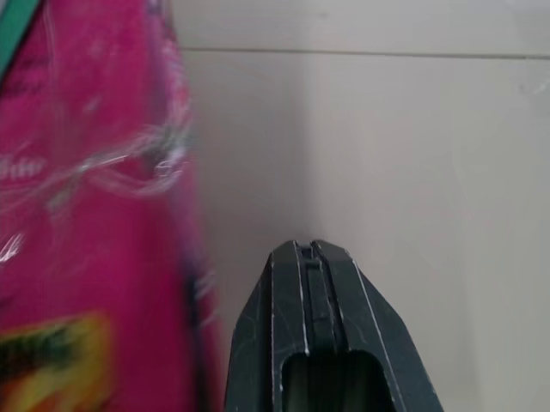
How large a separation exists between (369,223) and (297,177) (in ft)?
0.09

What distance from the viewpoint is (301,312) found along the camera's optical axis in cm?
6.4

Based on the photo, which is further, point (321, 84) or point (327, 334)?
point (321, 84)

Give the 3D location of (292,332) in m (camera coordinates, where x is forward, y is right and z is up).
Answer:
(0.060, 0.004, -0.023)

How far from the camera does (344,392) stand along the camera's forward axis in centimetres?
6.2

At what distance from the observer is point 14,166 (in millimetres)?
90

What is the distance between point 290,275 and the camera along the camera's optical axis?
7.2cm

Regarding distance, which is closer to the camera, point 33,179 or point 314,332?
point 314,332

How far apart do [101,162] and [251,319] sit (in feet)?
0.19

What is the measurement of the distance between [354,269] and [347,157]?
0.05 metres

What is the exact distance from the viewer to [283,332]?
60mm

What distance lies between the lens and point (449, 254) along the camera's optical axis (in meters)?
0.10

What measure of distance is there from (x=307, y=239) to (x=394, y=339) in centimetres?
4.8

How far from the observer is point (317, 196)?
0.357 ft

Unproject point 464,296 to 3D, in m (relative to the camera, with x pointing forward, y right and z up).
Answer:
(0.100, 0.058, -0.027)

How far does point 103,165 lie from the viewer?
0.09 meters

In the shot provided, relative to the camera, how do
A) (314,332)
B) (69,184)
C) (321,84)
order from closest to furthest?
(314,332) < (69,184) < (321,84)

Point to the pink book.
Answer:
(87, 215)
